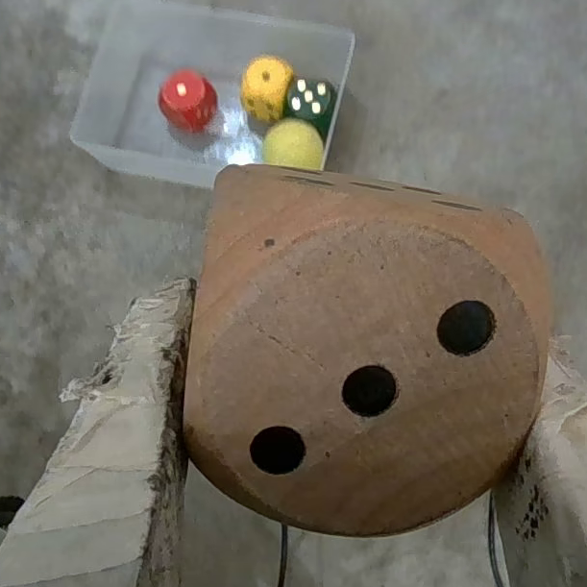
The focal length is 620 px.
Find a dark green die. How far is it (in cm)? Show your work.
Position in the image: (309, 95)
Endpoints: (286, 100), (332, 112)
Span in the image = √((332 - 286)² + (112 - 100)²) = 48 px
Physical span ≈ 5.0 cm
Distance from the camera = focal length × physical span / span in the image = 620 × 5.0 / 48 = 64.6 cm
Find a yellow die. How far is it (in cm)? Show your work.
Position in the image: (266, 76)
Endpoints: (255, 117), (274, 57)
Span in the image = √((274 - 255)² + (117 - 57)²) = 63 px
Physical span ≈ 6.4 cm
Distance from the camera = focal length × physical span / span in the image = 620 × 6.4 / 63 = 63.0 cm
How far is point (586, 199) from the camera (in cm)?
64.5
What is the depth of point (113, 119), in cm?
71.3
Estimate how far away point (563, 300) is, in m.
0.63
